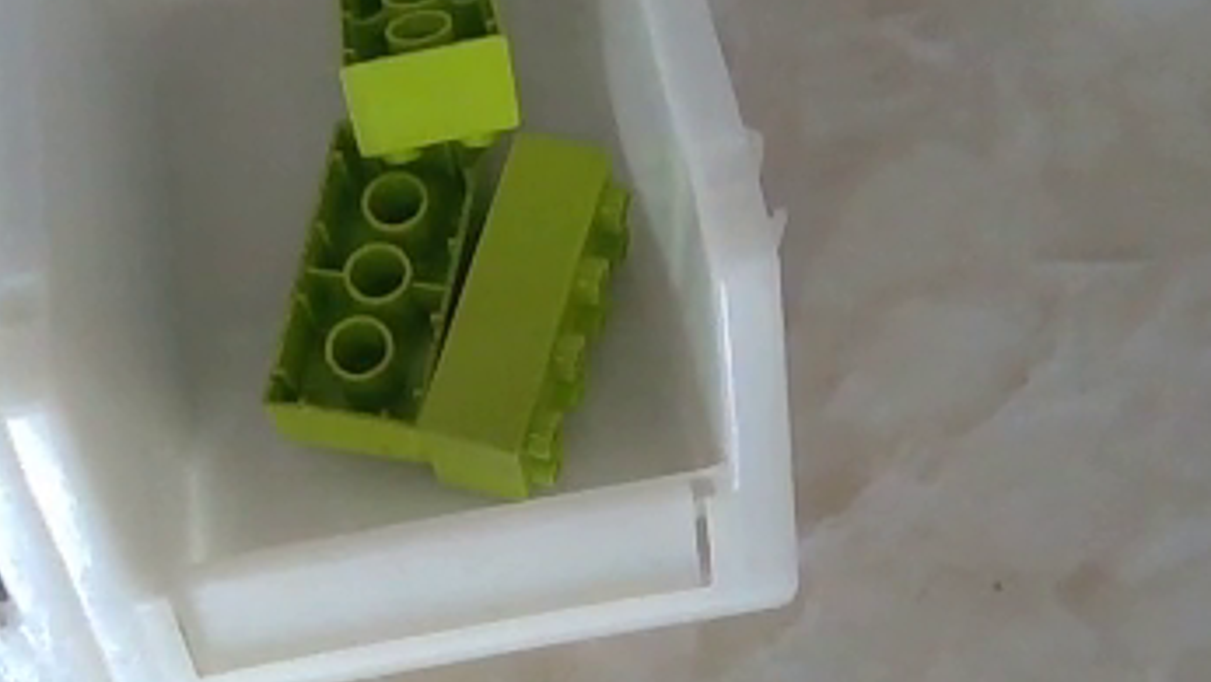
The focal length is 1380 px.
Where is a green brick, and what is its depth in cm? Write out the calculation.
Position in the image: (554, 236)
Edges: (475, 487), (578, 146)
Size in pixels = sqrt((578 - 475)^2 + (487 - 146)^2) = 356 px
Physical size: about 6.8 cm
Depth = focal length * physical size / size in pixels = 1380 * 6.8 / 356 = 26.4 cm
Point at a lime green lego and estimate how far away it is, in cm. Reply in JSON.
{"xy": [428, 78], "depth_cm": 25.5}
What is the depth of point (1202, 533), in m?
0.26
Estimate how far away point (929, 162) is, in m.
0.29
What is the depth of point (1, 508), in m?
0.22
